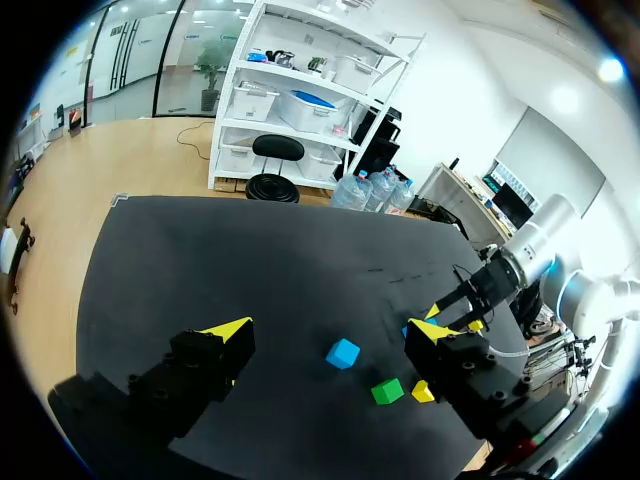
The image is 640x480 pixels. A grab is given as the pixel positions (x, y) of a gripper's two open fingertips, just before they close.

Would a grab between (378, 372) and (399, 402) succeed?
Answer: Yes

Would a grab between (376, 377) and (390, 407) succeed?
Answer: Yes

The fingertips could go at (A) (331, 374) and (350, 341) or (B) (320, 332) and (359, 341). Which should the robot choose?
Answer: A

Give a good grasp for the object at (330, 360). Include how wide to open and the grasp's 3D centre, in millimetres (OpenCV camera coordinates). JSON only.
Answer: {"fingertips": [[323, 345], [354, 365]], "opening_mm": 54, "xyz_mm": [13, 155, 264]}

